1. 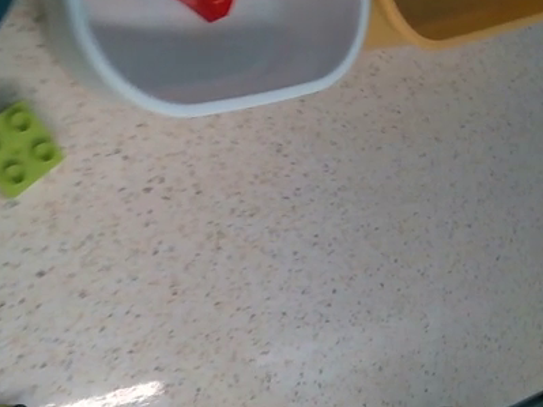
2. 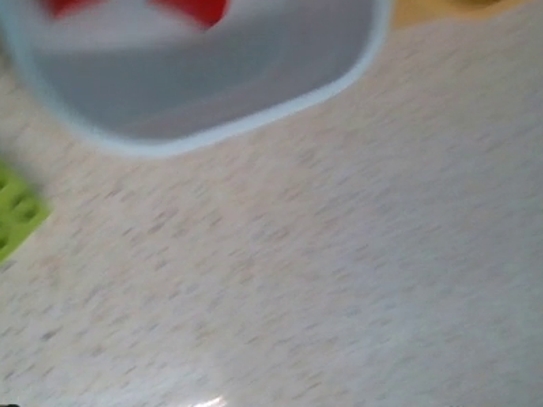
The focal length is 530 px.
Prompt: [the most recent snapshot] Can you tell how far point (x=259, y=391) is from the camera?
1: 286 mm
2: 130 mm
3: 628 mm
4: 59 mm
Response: 1

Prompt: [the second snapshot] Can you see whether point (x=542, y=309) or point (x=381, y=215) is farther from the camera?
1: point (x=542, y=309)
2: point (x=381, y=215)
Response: 1

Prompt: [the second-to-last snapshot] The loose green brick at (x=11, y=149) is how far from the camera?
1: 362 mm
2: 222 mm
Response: 2

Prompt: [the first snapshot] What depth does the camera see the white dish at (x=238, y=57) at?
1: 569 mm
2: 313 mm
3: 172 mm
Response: 2

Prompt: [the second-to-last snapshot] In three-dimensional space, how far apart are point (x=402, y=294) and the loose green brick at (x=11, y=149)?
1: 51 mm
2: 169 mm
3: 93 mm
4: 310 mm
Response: 4

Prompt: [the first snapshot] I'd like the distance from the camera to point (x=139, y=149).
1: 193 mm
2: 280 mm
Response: 2

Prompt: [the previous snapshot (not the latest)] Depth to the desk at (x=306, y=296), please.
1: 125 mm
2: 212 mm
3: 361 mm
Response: 3

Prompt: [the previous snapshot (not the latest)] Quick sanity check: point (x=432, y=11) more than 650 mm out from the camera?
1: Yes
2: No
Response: 2

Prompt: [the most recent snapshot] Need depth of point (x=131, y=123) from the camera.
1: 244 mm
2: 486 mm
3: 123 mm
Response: 1

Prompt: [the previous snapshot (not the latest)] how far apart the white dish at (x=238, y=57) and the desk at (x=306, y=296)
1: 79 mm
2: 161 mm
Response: 2

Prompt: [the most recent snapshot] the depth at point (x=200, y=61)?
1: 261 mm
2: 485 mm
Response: 1

